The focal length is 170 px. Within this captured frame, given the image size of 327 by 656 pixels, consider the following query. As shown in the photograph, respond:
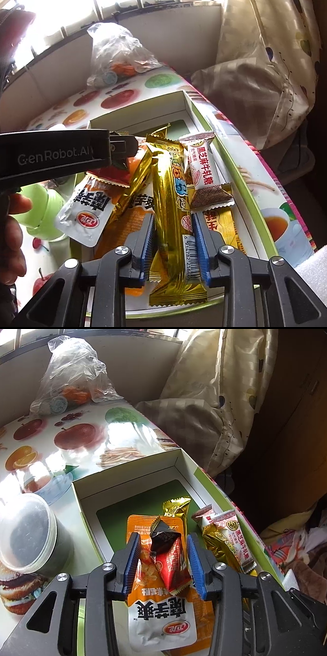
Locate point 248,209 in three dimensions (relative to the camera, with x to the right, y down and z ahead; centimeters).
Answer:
(6.4, 3.4, 11.3)

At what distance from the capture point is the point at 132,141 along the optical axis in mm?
143

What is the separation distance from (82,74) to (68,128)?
311 mm

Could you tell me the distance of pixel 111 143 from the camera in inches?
4.65

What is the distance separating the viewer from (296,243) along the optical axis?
0.324ft

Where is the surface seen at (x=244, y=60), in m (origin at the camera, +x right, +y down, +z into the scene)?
(0.247, -0.330, 0.415)

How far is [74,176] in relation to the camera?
0.218 m

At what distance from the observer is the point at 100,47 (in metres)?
0.361

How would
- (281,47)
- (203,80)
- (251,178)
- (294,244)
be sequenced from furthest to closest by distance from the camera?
(203,80) → (281,47) → (251,178) → (294,244)

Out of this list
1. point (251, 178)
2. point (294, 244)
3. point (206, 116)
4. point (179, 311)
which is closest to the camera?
point (179, 311)

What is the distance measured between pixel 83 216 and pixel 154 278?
0.073 m

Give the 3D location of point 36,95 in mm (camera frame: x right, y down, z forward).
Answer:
(-501, -277, 486)

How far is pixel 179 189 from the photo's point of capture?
114mm

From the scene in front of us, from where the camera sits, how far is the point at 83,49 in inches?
17.48

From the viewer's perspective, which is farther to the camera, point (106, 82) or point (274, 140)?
point (106, 82)

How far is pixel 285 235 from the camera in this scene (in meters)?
0.106

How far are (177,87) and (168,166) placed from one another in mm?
250

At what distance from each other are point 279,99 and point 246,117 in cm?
12.5

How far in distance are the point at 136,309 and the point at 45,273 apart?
0.398 feet

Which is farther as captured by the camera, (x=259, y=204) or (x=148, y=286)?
(x=259, y=204)

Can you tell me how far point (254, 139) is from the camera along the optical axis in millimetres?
453

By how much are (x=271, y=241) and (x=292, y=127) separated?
0.445 m
